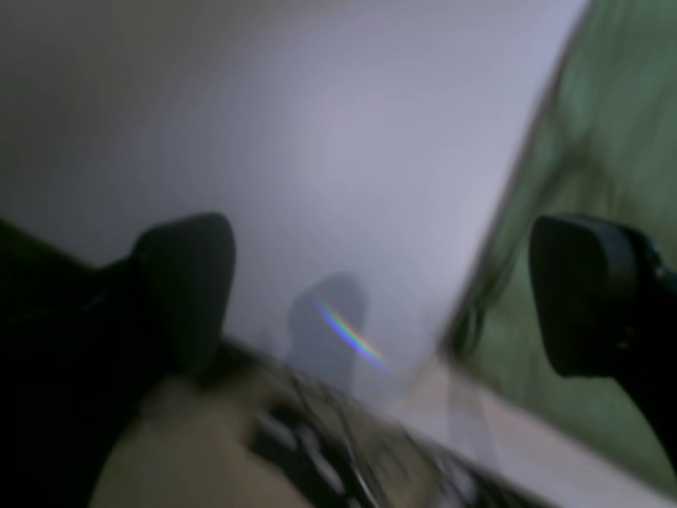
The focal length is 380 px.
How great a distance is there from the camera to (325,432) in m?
0.188

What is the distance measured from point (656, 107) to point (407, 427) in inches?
9.25

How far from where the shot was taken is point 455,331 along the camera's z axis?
0.191m

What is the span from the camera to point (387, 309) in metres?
0.195

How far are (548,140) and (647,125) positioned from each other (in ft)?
0.218

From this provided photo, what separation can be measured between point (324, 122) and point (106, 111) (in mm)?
109

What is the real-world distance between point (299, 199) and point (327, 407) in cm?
10.6

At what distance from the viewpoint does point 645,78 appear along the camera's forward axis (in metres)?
0.208

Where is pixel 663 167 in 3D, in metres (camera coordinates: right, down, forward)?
(0.191, -0.051, 0.202)

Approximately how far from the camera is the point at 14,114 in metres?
0.213

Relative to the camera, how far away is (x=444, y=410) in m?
0.187

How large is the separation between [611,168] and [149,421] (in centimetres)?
27.6

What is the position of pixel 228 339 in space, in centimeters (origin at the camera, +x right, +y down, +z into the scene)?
(-5.3, 4.2, 19.7)

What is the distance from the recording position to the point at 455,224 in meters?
0.198

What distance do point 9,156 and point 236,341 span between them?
0.146 m

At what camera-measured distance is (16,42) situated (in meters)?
0.214

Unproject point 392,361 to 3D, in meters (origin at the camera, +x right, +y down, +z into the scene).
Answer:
(0.028, 0.055, 0.192)

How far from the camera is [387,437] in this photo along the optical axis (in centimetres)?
18.7
